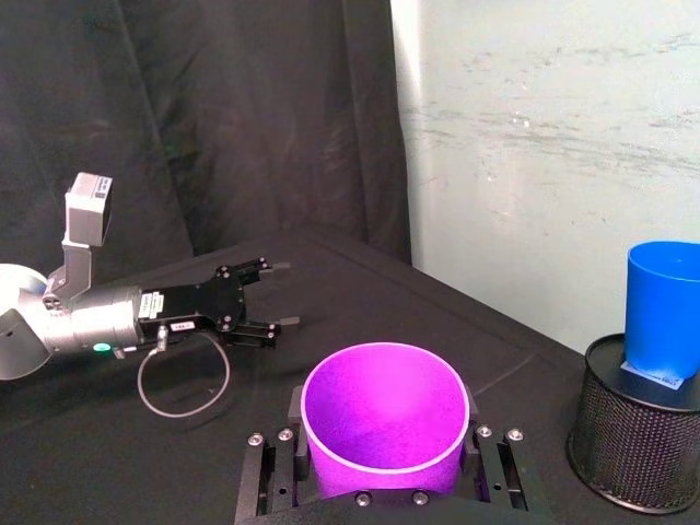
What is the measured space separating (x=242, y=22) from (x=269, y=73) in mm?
94

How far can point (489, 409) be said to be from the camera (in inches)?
16.20

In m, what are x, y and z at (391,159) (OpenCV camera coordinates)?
(0.093, -0.232, 0.960)

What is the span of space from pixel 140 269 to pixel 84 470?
0.475m

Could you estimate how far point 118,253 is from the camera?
781 millimetres

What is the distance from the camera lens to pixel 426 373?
157 millimetres

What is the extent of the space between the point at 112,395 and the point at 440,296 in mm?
430

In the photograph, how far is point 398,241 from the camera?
1053 millimetres

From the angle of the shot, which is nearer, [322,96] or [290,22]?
[290,22]

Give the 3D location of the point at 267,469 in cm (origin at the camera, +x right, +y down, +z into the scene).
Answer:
(-2.6, 6.6, 13.7)

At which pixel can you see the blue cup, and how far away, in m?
[662, 310], 0.270 m

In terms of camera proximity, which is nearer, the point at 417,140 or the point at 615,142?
the point at 615,142

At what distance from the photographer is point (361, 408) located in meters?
0.167

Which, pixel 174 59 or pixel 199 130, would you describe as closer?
pixel 174 59

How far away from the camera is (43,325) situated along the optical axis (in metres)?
0.378

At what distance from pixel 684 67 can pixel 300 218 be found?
679 millimetres

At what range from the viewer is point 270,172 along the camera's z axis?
2.872ft

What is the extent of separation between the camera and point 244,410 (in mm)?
445
